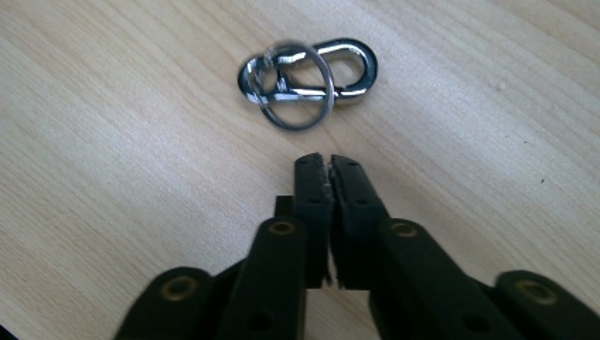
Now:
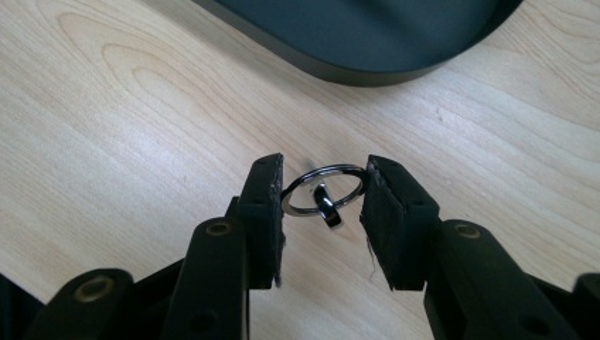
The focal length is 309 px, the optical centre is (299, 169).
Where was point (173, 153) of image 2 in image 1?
[92, 37]
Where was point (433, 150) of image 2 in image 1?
[479, 42]
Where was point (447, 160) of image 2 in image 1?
[501, 58]
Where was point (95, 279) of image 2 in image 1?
on the gripper
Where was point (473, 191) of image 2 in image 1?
[539, 108]
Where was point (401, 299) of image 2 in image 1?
hidden
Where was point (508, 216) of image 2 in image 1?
[594, 147]
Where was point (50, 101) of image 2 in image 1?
out of view
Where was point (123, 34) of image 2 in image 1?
out of view
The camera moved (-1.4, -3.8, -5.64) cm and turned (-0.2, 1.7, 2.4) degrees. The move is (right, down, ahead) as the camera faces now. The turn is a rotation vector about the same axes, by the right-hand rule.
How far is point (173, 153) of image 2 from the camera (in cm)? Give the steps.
In image 1: (92, 37)
Lens distortion: small
Without the rotation = (92, 37) rotated by (0.2, -1.7, -2.4) degrees = (73, 42)
Parallax in y = 42 − 153 = -111 px
Pixels from centre = 42 − 169 = -127 px
Depth = (focal length × move down − pixels from centre × move ahead) ÷ parallax = (309 × (-3.8) − (-127) × (-5.64)) ÷ (-111) = (-1174.2 − 716.28) ÷ (-111) = -1890.48 ÷ (-111) = 17.0 cm
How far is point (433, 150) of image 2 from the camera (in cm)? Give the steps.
In image 1: (479, 42)
Lens distortion: small
Without the rotation = (479, 42) rotated by (0.2, -1.7, -2.4) degrees = (462, 36)
Parallax in y = 36 − 150 = -114 px
Pixels from centre = 36 − 169 = -133 px
Depth = (focal length × move down − pixels from centre × move ahead) ÷ parallax = (309 × (-3.8) − (-133) × (-5.64)) ÷ (-114) = (-1174.2 − 750.12) ÷ (-114) = -1924.32 ÷ (-114) = 16.9 cm
